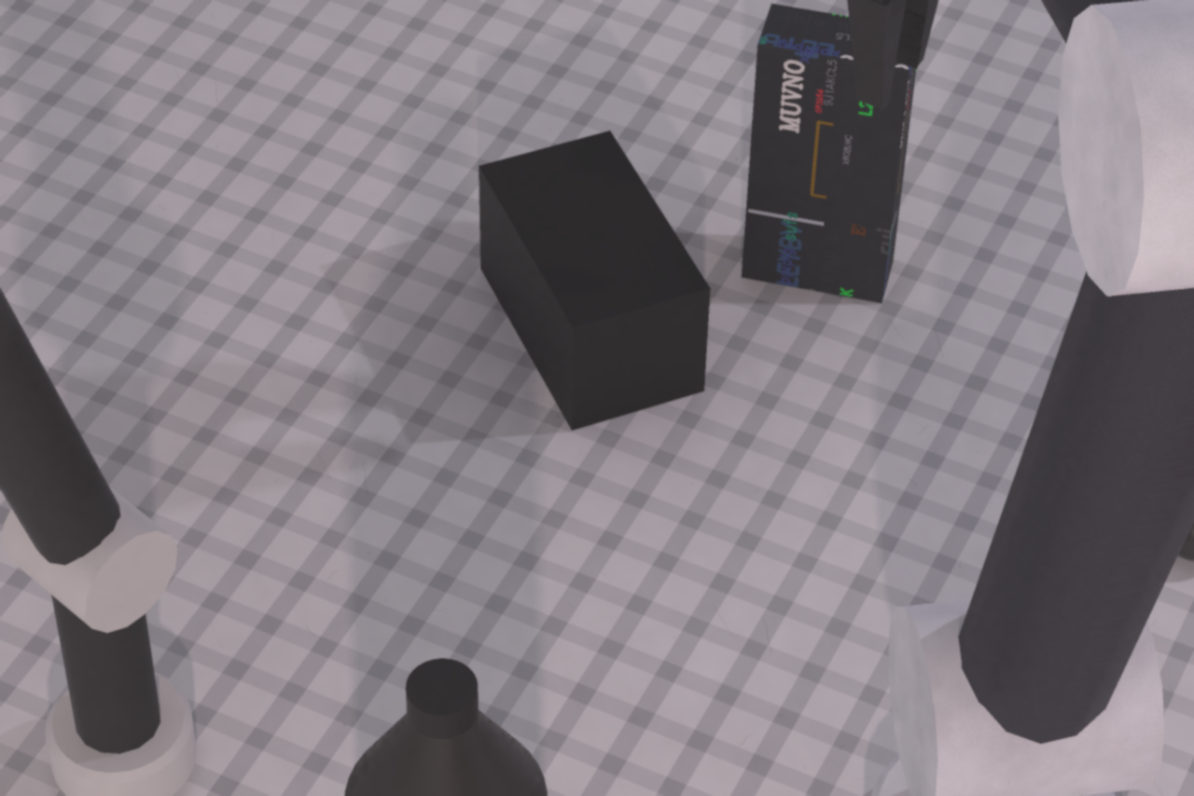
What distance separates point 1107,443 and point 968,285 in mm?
683

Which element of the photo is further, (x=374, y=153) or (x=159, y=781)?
(x=374, y=153)

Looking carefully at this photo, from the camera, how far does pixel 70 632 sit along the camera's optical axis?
4.888 ft

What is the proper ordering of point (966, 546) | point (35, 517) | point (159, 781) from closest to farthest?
point (35, 517)
point (159, 781)
point (966, 546)

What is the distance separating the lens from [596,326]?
170.9cm

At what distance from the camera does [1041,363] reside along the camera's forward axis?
1.809 metres

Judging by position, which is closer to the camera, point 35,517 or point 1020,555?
point 1020,555

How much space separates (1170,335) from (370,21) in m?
1.015

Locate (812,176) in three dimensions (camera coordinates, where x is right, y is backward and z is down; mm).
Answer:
(127, -1781, -131)

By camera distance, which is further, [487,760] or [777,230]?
[777,230]

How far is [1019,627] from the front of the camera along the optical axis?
132.8cm

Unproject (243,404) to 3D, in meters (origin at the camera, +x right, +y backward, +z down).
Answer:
(-0.208, -1.776, 0.004)

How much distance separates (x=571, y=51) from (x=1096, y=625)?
808 millimetres

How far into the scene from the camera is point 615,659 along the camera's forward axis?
5.408 feet

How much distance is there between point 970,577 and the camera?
1.693 m

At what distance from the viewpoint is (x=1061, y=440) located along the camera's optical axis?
1.205m

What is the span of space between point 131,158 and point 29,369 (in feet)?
1.998

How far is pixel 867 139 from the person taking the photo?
175.0 cm

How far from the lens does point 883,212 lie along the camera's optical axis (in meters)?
1.787

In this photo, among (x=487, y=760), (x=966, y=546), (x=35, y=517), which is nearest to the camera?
(x=487, y=760)

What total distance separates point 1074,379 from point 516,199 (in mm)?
655

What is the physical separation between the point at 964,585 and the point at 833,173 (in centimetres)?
26.2

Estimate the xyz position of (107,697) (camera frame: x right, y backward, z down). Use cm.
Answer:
(-24.7, -152.2, 15.2)
